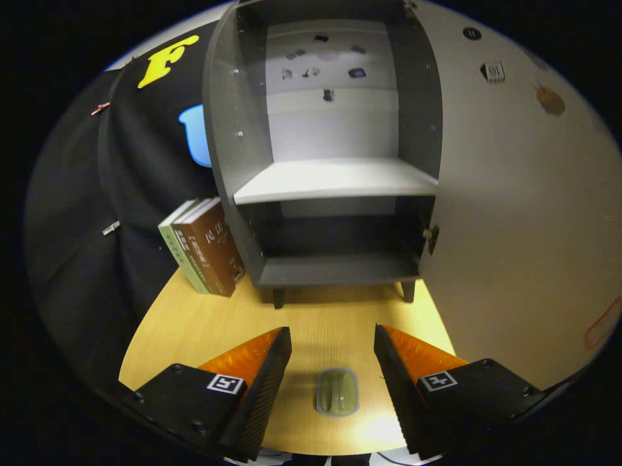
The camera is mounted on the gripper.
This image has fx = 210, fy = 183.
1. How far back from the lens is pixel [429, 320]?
0.374 m.
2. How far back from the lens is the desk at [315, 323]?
0.422 m.
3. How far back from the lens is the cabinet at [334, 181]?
0.346 m.
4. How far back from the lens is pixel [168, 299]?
0.528 m.
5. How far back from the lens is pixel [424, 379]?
0.058 m.
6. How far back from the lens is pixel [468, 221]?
0.216 m.
